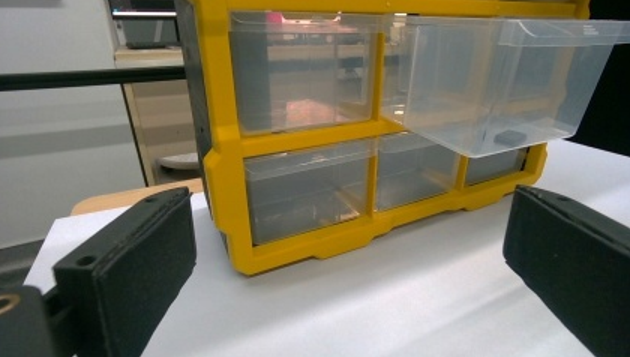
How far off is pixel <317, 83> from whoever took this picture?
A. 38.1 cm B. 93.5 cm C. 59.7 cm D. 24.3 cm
D. 24.3 cm
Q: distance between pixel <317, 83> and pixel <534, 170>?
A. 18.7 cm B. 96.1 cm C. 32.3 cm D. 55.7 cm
C. 32.3 cm
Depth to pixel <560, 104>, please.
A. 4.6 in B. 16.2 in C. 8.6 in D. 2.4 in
C. 8.6 in
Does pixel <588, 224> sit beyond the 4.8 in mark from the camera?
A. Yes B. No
B. No
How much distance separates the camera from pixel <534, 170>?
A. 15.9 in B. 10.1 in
A. 15.9 in
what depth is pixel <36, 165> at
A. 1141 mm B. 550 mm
A. 1141 mm
